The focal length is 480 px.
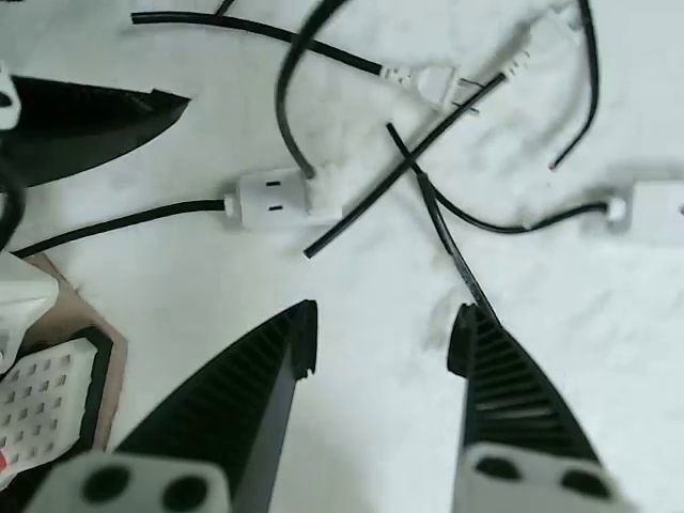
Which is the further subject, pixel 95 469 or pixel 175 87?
pixel 175 87

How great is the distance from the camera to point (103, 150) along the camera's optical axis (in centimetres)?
14.9

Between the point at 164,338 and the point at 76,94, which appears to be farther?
the point at 164,338

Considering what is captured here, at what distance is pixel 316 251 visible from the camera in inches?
9.29

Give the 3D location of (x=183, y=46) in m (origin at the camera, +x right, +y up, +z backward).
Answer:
(-0.086, 0.107, -0.246)

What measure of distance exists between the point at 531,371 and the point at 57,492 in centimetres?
8.8

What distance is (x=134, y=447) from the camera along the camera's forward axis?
81 millimetres

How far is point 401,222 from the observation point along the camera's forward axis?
0.796 feet

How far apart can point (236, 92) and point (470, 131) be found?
0.393 ft

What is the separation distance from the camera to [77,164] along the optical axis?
0.486ft

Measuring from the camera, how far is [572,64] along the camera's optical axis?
24.1cm

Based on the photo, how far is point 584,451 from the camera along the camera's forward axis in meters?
0.081

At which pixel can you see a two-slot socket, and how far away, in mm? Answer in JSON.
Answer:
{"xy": [276, 200], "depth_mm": 232}

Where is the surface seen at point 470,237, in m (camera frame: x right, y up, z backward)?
(0.059, 0.010, -0.242)

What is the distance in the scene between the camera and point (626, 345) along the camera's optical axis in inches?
9.42

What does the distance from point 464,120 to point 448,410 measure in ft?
0.478

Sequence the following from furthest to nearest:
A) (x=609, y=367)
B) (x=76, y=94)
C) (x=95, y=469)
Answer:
(x=609, y=367), (x=76, y=94), (x=95, y=469)

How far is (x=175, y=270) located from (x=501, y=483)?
20.8cm
